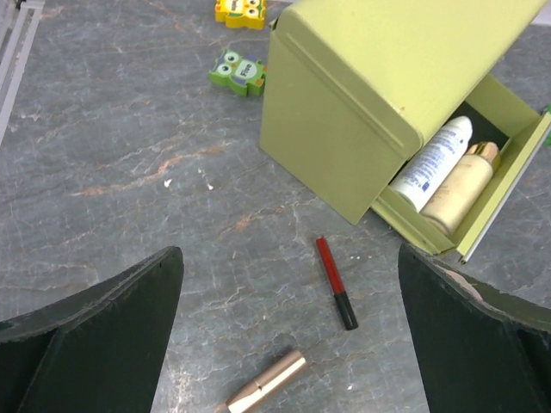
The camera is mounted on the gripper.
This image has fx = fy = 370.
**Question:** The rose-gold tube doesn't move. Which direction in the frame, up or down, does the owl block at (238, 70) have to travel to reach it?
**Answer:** down

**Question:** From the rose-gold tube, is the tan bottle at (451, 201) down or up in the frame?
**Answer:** up

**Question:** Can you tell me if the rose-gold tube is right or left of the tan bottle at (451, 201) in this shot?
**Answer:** left

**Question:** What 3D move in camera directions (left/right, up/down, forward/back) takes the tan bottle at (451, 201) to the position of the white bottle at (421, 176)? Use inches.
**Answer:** left: 1.3 inches, then up: 1.1 inches, then back: 0.0 inches

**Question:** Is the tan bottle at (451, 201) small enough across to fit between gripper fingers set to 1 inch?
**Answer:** no

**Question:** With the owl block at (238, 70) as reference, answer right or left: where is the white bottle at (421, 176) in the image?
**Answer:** right

